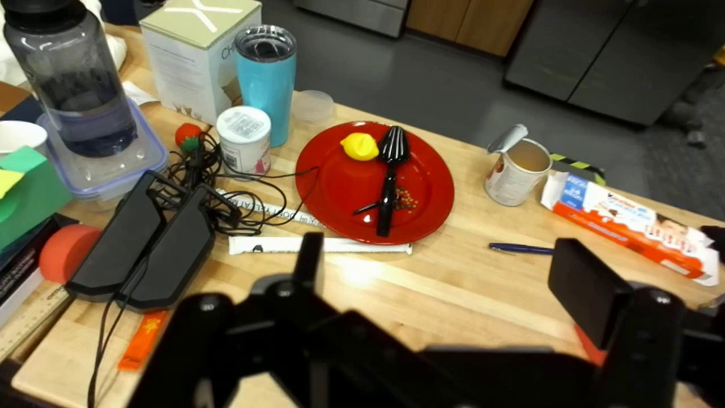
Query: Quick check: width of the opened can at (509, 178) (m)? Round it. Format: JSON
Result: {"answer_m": 0.12}
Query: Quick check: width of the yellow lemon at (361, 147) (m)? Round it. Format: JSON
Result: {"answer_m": 0.06}
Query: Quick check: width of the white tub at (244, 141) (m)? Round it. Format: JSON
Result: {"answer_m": 0.07}
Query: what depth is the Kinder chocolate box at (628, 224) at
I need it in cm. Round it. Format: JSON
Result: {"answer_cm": 69}
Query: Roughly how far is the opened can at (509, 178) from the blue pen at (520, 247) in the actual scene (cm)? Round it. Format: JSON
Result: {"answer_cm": 11}
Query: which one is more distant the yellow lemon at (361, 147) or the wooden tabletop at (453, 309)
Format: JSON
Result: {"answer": "yellow lemon"}
